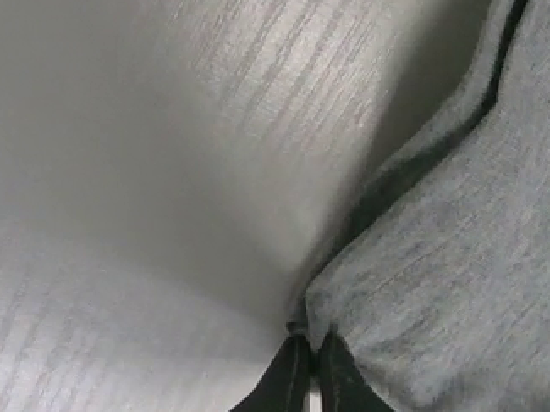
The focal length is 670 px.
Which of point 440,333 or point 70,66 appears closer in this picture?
point 70,66

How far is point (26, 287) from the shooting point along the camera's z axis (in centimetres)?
11.7

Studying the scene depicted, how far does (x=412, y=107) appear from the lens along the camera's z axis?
4.69 inches

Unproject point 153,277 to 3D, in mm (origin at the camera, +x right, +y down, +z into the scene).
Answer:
(-23, 13, 122)

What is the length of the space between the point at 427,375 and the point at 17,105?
10.2 centimetres

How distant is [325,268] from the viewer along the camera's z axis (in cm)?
13.1

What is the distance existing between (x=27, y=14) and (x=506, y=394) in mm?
133

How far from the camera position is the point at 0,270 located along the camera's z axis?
0.114m

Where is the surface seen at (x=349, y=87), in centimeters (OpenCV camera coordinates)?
(1.2, -2.0, 11.3)

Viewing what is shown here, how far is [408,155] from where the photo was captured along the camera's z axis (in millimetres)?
124

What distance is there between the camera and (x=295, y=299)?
132mm

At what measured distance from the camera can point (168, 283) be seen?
4.85 inches

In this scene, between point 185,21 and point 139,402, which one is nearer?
point 185,21

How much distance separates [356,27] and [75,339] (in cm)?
7.5

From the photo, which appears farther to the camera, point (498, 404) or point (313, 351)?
point (498, 404)

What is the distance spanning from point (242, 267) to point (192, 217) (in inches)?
0.58

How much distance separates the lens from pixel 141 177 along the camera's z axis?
11.2 centimetres

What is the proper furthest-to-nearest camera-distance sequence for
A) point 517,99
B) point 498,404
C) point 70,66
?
point 498,404 → point 517,99 → point 70,66

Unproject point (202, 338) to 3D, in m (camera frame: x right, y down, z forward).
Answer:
(-0.015, 0.026, 0.131)

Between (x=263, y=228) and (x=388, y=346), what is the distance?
0.139 ft

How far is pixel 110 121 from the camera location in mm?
106

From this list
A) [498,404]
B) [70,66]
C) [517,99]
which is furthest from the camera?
[498,404]

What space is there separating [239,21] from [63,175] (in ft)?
0.122
